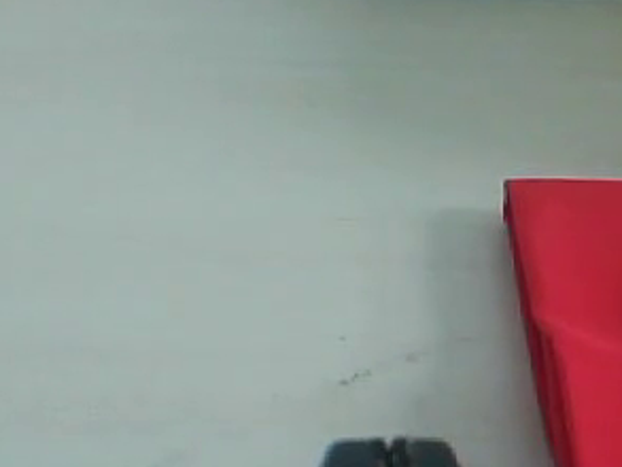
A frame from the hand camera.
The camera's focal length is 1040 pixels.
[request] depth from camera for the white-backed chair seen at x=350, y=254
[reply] I can't spot any white-backed chair.
[request] The spot at pixel x=90, y=272 or the spot at pixel x=321, y=440, farther from camera?
[reply] the spot at pixel x=90, y=272
[request] Can the camera see the pale table right now? Yes or no?
[reply] yes
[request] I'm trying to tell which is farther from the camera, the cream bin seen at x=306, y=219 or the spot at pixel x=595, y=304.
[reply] I can't spot any cream bin.
